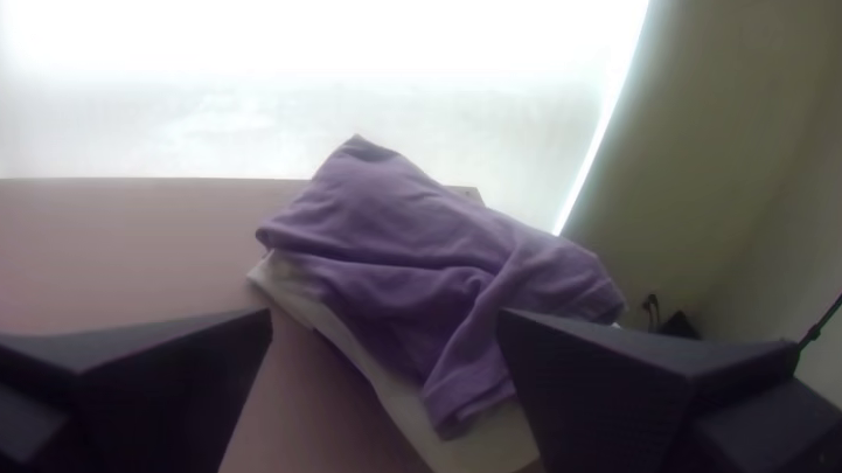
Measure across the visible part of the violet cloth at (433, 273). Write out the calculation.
Real size ≈ 14.8 cm
Edges: (361, 341), (498, 213)
Size in pixels = √((498 - 361)² + (341 - 213)²) = 187 px
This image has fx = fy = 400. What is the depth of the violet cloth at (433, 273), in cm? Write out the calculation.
Distance = focal length × real size / size in pixels = 400 × 14.8 / 187 = 31.7 cm
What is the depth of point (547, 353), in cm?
8.1
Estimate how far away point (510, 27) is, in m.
0.608
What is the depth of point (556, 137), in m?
0.750
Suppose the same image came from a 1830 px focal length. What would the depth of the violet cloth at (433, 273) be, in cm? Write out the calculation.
Distance = focal length × real size / size in pixels = 1830 × 14.8 / 187 = 144.8 cm
